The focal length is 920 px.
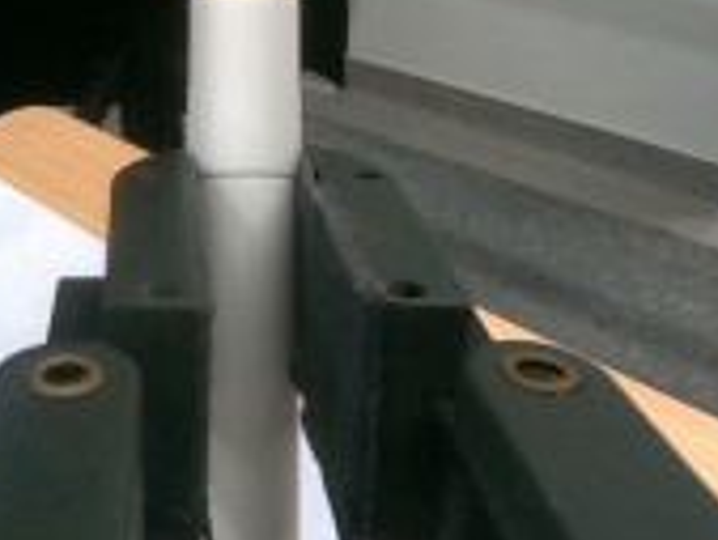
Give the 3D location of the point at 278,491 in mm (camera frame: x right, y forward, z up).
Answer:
(-10, 109, -25)

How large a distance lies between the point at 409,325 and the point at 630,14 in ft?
5.342

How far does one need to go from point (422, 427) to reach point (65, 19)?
51.69 inches

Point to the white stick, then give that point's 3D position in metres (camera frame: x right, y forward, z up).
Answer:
(244,308), at (-0.013, 0.100, -0.004)

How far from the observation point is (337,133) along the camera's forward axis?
1.833m

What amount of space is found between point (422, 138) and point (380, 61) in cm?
20.4

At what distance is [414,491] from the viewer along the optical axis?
84 mm

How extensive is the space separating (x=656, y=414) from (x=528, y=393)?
0.358m

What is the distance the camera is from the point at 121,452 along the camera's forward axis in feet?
0.205

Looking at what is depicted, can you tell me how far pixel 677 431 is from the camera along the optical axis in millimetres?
408

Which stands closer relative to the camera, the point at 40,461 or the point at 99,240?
the point at 40,461

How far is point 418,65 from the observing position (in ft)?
6.102

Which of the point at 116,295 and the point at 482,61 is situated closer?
the point at 116,295

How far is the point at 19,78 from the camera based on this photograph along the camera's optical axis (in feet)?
4.005

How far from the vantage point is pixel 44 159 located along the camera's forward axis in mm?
550

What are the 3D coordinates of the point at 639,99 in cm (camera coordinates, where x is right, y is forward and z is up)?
(46.1, 166.7, 29.2)

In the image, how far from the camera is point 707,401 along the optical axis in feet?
4.375

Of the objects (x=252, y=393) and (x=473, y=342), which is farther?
(x=252, y=393)
